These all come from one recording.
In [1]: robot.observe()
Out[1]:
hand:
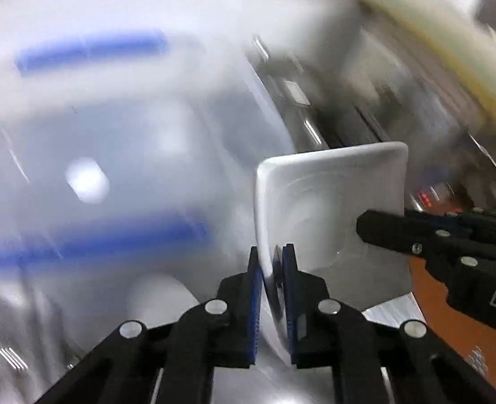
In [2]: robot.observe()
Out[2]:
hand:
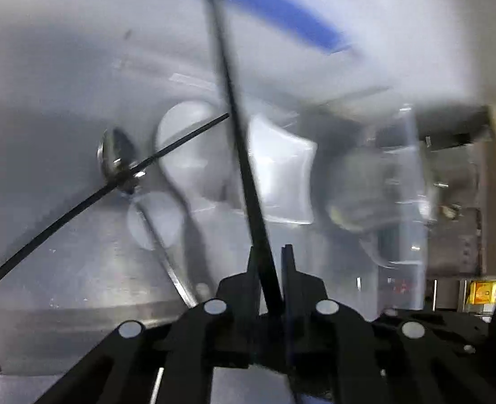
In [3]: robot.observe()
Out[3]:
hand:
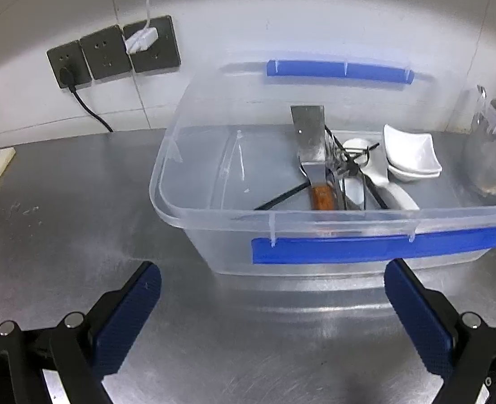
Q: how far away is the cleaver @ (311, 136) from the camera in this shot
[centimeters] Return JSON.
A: {"value_cm": 41.6}
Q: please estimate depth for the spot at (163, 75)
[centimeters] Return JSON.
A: {"value_cm": 43.4}
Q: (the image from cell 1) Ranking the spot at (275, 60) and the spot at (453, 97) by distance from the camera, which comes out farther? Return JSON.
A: {"value": "spot at (275, 60)"}
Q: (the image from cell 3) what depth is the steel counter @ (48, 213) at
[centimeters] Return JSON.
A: {"value_cm": 38.9}
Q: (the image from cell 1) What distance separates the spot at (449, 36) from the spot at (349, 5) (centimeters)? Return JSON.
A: {"value_cm": 18.7}
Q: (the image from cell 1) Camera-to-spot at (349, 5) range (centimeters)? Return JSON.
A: {"value_cm": 37.9}
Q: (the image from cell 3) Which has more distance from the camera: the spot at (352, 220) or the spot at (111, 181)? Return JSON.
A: {"value": "spot at (111, 181)"}
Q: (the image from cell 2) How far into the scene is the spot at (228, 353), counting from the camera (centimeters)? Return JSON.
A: {"value_cm": 7.0}
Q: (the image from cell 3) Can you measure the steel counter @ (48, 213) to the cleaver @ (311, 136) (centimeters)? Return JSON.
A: {"value_cm": 46.5}
